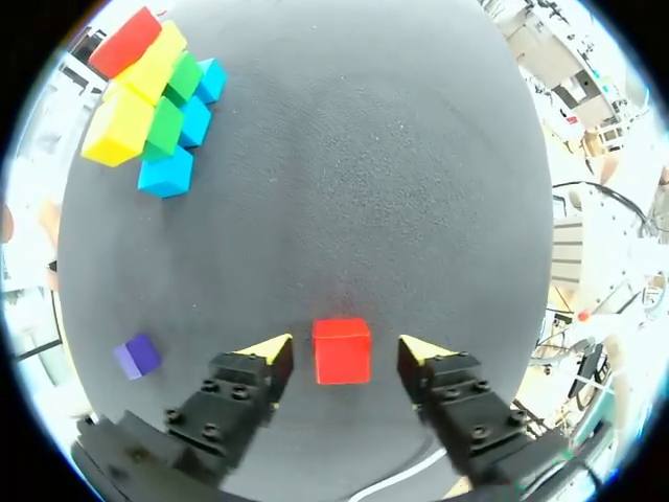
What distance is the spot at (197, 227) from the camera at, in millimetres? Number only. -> 128
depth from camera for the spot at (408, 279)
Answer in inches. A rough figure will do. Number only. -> 5
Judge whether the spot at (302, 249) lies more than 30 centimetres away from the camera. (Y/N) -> N
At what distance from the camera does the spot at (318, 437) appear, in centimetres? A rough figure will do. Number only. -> 14
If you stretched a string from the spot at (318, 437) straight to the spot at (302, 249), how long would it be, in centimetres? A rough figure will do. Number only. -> 16
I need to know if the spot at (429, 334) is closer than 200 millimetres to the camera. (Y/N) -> Y
